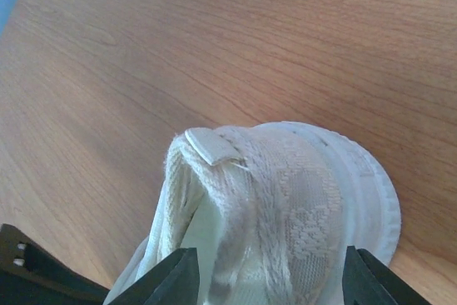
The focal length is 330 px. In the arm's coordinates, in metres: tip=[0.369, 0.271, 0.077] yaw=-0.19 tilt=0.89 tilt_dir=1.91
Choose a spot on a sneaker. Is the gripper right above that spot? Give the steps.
Sneaker: at (270, 200)
Where the gripper would land: (286, 264)
Error right in the picture ~ -0.002 m
Error up in the picture ~ 0.020 m
Picture right, in the arm's axes = (cos(yaw), sin(yaw)) = (cos(-0.19), sin(-0.19)) = (0.982, -0.189)
Picture up, in the arm's axes = (-sin(yaw), cos(yaw)) = (0.189, 0.982)
Move = error right * picture right + error up * picture up = -0.002 * (0.982, -0.189) + 0.020 * (0.189, 0.982) = (0.002, 0.020) m
Target = tip + move = (0.369, 0.271) + (0.002, 0.020) = (0.371, 0.291) m
Length of the move = sqrt(0.002**2 + 0.020**2) = 0.02010 m
Lined up (within 0.02 m)? 0.02010 >= 0.02, so no
